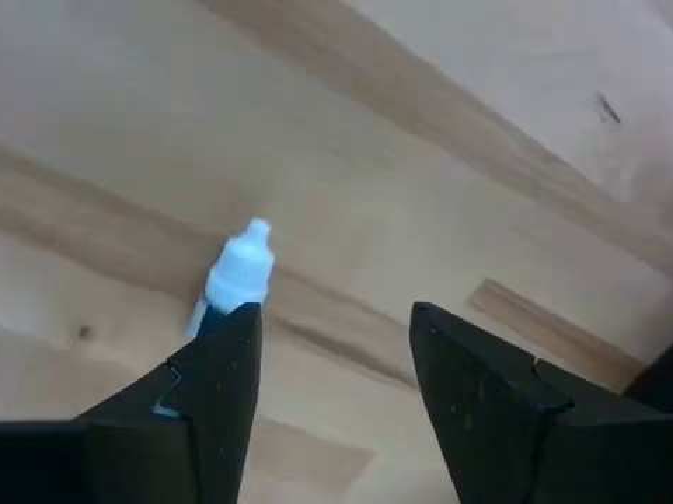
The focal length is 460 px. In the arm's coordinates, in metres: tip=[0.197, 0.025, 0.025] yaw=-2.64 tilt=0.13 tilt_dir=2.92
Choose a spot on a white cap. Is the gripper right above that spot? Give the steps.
White cap: pixel (241, 270)
Where the gripper would land: (324, 254)
Error right in the picture: about -0.026 m
Error up in the picture: about 0.003 m
Picture right, in the arm's axes = (cos(yaw), sin(yaw)) = (cos(-2.64), sin(-2.64)) = (-0.877, -0.481)
Picture up, in the arm's axes = (-sin(yaw), cos(yaw)) = (0.481, -0.877)
Move = error right * picture right + error up * picture up = -0.026 * (-0.877, -0.481) + 0.003 * (0.481, -0.877) = (0.024, 0.010) m
Goal = tip + move = (0.197, 0.025) + (0.024, 0.010) = (0.221, 0.035) m
Distance to move = sqrt(0.024^2 + 0.010^2) = 0.026 m
Lined up (within 0.02 m)? 0.026 >= 0.02, so no
